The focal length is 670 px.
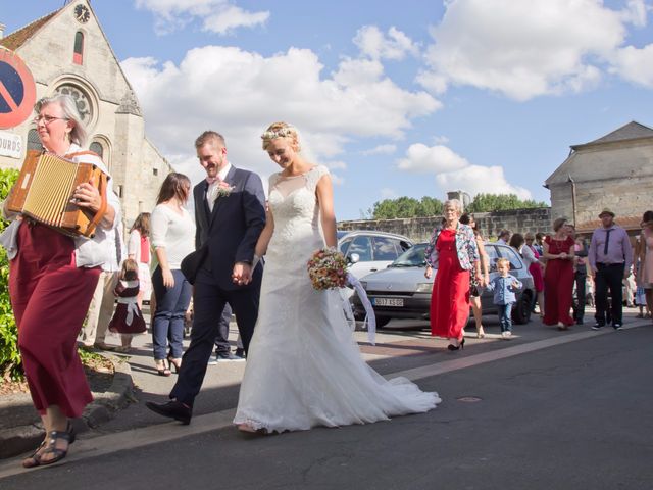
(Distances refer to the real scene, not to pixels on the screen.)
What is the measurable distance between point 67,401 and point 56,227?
1.03 meters

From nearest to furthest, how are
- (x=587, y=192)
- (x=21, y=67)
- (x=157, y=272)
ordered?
(x=21, y=67) < (x=157, y=272) < (x=587, y=192)

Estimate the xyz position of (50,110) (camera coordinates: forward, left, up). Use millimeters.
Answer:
(4148, 1704, 828)

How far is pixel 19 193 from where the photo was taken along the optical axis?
388 cm

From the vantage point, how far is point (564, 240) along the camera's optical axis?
41.4 feet

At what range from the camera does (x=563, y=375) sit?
269 inches

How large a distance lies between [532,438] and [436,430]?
630mm

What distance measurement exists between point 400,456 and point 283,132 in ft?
7.97

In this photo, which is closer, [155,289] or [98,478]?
[98,478]

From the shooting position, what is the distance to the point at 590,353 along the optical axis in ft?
28.1

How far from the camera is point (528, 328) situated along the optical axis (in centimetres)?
1281

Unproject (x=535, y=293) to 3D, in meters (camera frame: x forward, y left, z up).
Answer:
(14.06, -4.37, -1.01)

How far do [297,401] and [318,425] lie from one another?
0.74 feet

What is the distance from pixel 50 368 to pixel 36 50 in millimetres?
38462

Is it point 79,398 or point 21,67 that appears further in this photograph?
point 21,67

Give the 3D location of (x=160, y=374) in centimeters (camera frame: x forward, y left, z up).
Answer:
(705, 174, -135)

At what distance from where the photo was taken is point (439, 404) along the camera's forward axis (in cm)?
542

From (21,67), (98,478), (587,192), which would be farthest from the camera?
(587,192)

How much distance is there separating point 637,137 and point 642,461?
4139 cm

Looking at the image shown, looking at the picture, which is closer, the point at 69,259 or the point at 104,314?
the point at 69,259

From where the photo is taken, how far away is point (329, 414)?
467 centimetres

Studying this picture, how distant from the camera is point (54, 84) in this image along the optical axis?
125 ft

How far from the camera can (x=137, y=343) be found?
9.98m
